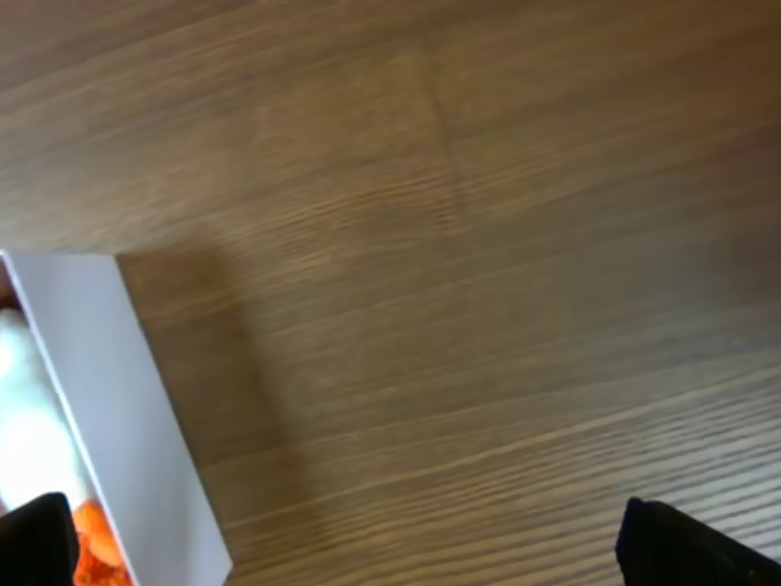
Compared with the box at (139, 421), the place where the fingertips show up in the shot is lower.
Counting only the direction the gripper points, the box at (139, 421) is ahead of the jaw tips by 161 millimeters.
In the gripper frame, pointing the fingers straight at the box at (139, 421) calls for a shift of 111 millimeters left and 94 millimeters down.
